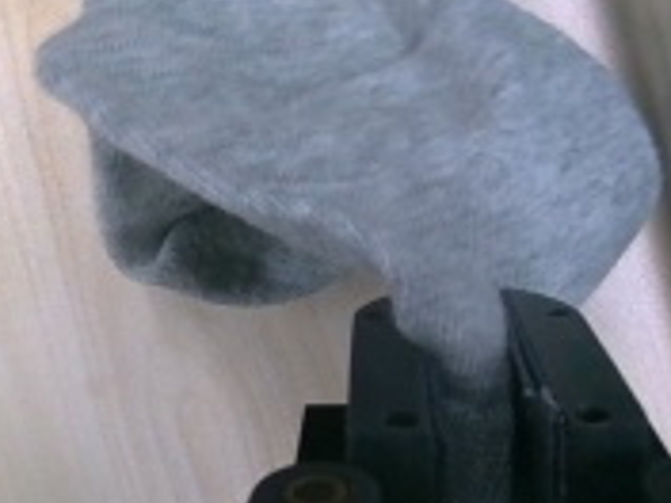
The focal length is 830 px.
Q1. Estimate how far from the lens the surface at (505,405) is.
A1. The surface at (505,405) sits about 9.5 cm away.

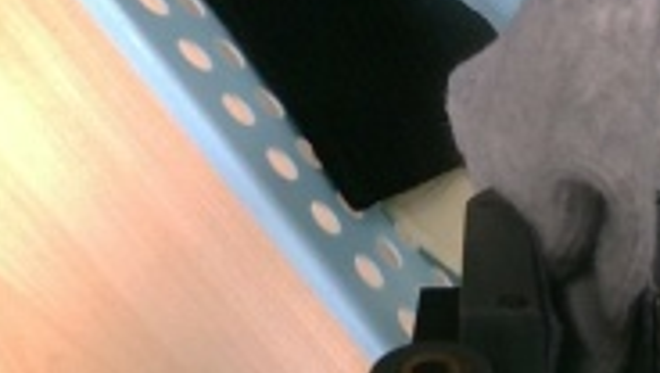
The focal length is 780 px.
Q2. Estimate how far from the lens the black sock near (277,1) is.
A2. The black sock near (277,1) sits about 20.3 cm away.

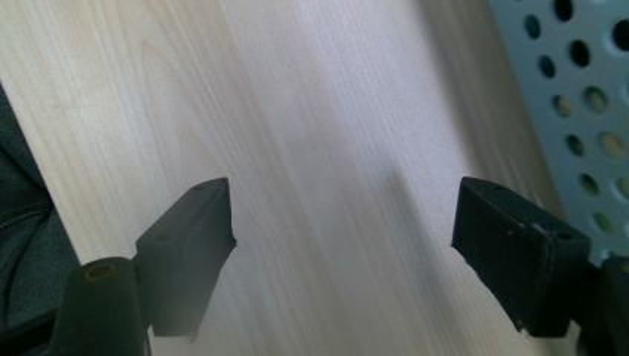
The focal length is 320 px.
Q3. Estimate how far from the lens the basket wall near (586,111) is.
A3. The basket wall near (586,111) sits about 10.3 cm away.

